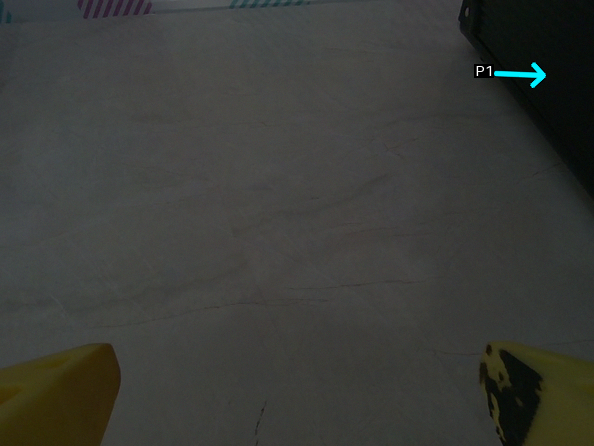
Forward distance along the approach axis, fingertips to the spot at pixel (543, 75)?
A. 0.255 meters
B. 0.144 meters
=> B
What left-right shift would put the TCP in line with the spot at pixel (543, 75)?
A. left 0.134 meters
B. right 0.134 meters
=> B
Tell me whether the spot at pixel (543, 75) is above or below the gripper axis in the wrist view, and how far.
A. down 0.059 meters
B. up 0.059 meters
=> B
